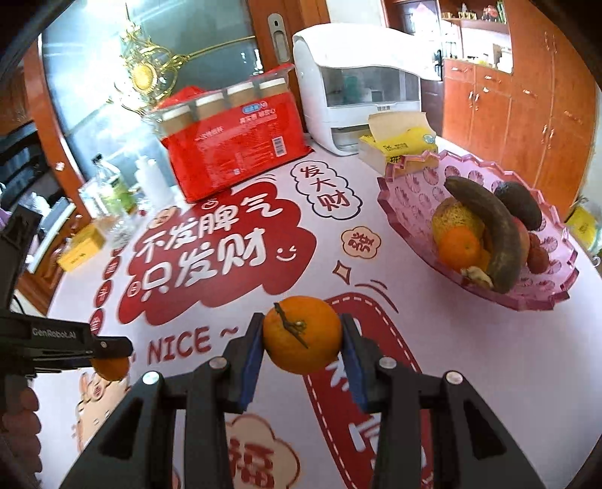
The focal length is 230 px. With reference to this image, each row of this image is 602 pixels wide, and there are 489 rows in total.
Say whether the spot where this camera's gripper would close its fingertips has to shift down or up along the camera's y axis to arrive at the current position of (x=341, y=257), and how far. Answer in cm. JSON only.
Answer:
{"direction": "up", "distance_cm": 3.8}

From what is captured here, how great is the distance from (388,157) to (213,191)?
33.8 cm

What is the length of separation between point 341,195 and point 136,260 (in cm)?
38.3

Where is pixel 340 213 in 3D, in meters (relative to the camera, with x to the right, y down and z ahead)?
(0.057, -0.067, 0.326)

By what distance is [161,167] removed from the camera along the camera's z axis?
503 millimetres

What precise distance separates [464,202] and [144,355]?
0.404 m

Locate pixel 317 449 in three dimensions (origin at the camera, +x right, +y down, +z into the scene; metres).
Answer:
(0.013, 0.152, 0.137)

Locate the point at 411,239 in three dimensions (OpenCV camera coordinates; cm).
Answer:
(9.4, -1.7, 18.0)

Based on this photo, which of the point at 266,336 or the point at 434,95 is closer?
the point at 266,336

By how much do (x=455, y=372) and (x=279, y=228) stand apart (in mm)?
288

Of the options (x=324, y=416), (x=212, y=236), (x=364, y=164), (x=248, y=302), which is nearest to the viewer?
(x=324, y=416)

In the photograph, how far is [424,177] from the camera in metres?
0.282

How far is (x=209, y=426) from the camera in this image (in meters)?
0.047

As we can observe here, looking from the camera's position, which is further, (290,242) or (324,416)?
(290,242)

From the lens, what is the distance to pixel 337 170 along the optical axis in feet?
1.368

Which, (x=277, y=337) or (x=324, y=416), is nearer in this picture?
(x=277, y=337)

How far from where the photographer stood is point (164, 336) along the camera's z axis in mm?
232

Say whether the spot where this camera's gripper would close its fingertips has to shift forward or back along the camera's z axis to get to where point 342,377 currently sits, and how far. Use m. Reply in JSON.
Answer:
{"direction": "forward", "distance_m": 0.048}

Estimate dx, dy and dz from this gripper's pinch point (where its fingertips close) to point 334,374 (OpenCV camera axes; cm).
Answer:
(2.7, 6.3, 5.2)

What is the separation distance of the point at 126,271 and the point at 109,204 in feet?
0.802

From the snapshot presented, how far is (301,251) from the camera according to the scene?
11.33 inches

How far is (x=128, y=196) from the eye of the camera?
0.448 metres

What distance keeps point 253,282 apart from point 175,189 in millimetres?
426

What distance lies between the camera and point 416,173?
27.9 centimetres

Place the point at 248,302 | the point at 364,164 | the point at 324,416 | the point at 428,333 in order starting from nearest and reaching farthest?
the point at 324,416 < the point at 428,333 < the point at 248,302 < the point at 364,164

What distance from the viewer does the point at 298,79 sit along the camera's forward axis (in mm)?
392

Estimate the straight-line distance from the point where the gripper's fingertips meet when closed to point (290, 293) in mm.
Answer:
119
